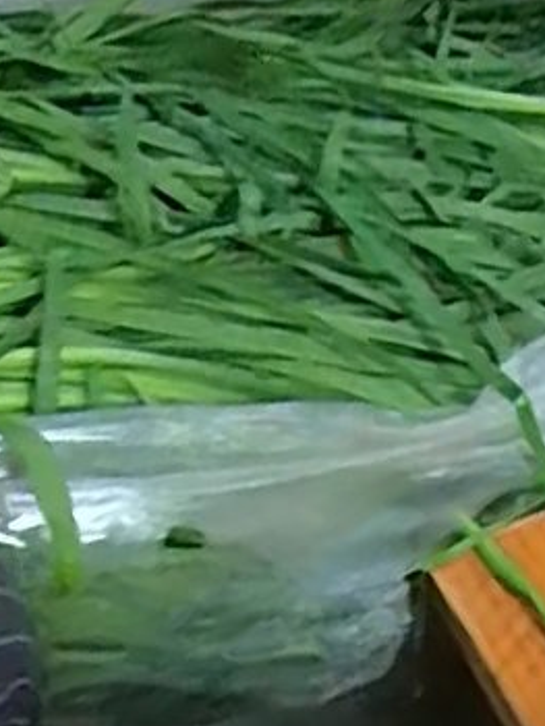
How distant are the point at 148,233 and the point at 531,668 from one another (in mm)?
233

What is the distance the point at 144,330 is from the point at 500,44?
31.2 cm

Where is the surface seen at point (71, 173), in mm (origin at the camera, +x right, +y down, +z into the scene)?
(-92, -87, 542)

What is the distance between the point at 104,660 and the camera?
48.0 centimetres

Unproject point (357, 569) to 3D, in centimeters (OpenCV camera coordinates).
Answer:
(3.4, 8.2, 49.3)

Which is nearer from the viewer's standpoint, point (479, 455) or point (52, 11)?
point (479, 455)

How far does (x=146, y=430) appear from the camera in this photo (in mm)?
441

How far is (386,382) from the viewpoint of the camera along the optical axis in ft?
1.710

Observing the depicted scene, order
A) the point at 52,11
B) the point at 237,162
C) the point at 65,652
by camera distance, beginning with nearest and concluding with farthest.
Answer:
the point at 65,652
the point at 237,162
the point at 52,11

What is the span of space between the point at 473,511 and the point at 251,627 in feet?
0.342

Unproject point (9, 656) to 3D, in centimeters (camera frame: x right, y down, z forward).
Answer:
(-7.8, 8.6, 36.6)

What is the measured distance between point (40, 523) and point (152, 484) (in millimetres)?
41

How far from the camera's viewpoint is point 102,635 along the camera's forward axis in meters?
0.471

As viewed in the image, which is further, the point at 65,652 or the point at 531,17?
the point at 531,17

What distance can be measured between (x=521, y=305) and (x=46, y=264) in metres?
0.220

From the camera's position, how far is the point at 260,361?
0.508m

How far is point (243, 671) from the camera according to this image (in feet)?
1.646

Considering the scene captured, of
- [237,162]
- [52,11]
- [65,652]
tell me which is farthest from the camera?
[52,11]

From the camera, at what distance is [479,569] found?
50.4 centimetres

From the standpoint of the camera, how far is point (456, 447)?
49.2 cm

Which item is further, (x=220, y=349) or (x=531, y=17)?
(x=531, y=17)

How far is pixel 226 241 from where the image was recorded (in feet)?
1.691
